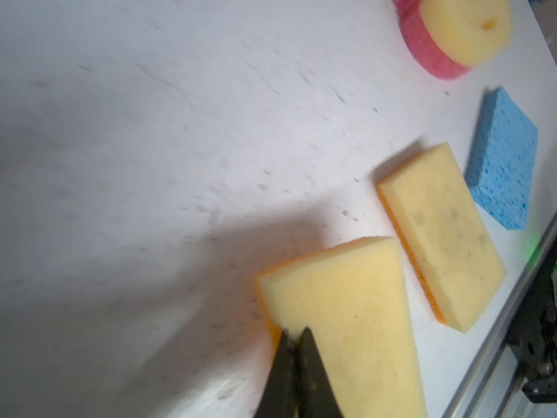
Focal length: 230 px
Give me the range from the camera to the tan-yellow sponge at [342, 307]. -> 9.6cm
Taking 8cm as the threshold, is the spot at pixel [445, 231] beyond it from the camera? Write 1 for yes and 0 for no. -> 1
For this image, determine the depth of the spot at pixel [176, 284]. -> 12.5cm
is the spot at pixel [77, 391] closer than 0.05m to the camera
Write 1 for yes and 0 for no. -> 0
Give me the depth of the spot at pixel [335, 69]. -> 17.4cm
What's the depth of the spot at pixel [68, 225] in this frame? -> 11.4cm
